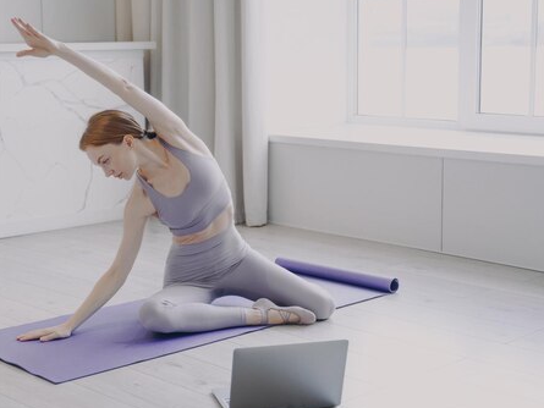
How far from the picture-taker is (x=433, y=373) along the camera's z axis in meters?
2.81

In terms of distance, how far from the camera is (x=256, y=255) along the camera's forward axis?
130 inches

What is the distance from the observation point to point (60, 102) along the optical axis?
4838 mm

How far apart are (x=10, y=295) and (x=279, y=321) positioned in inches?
41.4

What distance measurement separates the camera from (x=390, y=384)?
272 cm

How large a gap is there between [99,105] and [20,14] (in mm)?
651

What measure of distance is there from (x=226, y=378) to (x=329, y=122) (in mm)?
2719

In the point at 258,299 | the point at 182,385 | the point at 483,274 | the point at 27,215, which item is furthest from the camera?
the point at 27,215

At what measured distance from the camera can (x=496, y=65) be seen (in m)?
4.74

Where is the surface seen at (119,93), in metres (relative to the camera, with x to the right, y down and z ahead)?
(-0.44, -0.32, 2.99)

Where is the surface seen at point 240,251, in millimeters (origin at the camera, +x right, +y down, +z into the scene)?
(-100, 149, 3276)

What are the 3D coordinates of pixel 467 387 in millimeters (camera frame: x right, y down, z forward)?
(502, 472, 2684)

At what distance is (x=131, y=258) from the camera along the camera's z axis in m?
3.10

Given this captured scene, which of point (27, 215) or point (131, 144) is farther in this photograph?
point (27, 215)

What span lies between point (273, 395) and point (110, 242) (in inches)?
89.5

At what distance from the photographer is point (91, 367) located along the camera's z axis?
2853mm

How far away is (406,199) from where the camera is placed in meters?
4.41

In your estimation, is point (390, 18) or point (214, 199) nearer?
point (214, 199)

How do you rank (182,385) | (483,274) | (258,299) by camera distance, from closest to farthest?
1. (182,385)
2. (258,299)
3. (483,274)

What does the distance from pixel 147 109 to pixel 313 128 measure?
2142 mm

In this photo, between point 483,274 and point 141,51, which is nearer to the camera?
point 483,274

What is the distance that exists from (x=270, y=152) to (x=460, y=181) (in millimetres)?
1103

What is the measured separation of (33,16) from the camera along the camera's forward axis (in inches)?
204
